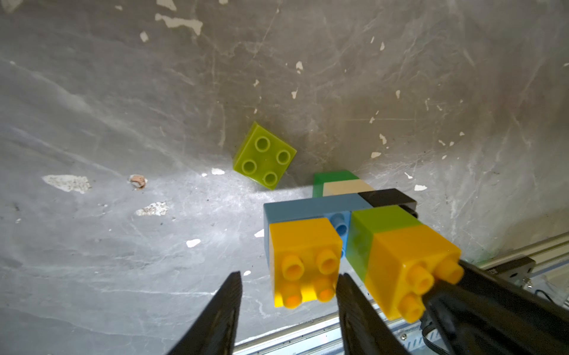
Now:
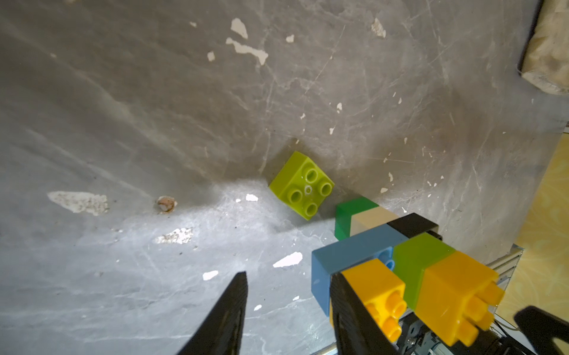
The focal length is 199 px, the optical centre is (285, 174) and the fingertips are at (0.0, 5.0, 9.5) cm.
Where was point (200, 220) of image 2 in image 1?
[172, 194]
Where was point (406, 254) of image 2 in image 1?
[364, 220]
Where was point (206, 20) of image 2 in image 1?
[130, 1]
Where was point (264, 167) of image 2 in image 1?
[224, 140]
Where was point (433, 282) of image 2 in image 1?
[381, 248]
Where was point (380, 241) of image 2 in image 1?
[338, 204]
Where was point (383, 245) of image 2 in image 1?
[340, 208]
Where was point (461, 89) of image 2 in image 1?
[480, 16]
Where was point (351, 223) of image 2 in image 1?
[323, 190]
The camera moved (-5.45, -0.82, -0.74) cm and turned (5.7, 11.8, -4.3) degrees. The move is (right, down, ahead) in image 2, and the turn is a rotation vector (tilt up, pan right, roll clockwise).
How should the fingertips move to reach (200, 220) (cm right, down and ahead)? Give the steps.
Same point in image 1: (172, 194)
Lens distortion: small
Corrected for the turn = (172, 194) rotated by (-5.7, -11.8, 4.3) degrees = (105, 207)
Shift in x = 105 − 200 = -95 px
Pixels from centre = 105 − 285 = -180 px
Depth = (focal length × move right − pixels from centre × move ahead) / shift = (199 × (-5.45) − (-180) × (-0.74)) / (-95) = (-1084.55 − 133.2) / (-95) = -1217.75 / (-95) = 12.8 cm
Right of the camera = (x − centre x) × depth / focal length = (200 − 285) × 12.8 / 199 = -5.5 cm
Down from the camera = (y − centre y) × depth / focal length = (220 − 174) × 12.8 / 199 = 3.0 cm
From the fingertips = (right, down, depth) − fingertips = (-5.5, 3.0, 12.8) − (0.0, 5.0, 9.5) = (-5.5, -2.0, 3.3) cm
Would closing now pinch that exact spot? no
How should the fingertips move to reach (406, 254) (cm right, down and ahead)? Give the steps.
Same point in image 1: (364, 220)
Lens distortion: small
Corrected for the turn = (364, 220) rotated by (-5.7, -11.8, 4.3) degrees = (317, 242)
Shift in x = 317 − 406 = -89 px
Pixels from centre = 317 − 285 = 32 px
Depth = (focal length × move right − pixels from centre × move ahead) / shift = (199 × (-5.45) − 32 × (-0.74)) / (-89) = (-1084.55 − (-23.68)) / (-89) = -1060.87 / (-89) = 11.9 cm
Right of the camera ≈ 7.2 cm
Down from the camera ≈ 4.5 cm
From the fingertips = (right, down, depth) − fingertips = (7.2, 4.5, 11.9) − (0.0, 5.0, 9.5) = (7.2, -0.5, 2.4) cm
Would closing now pinch that exact spot? no
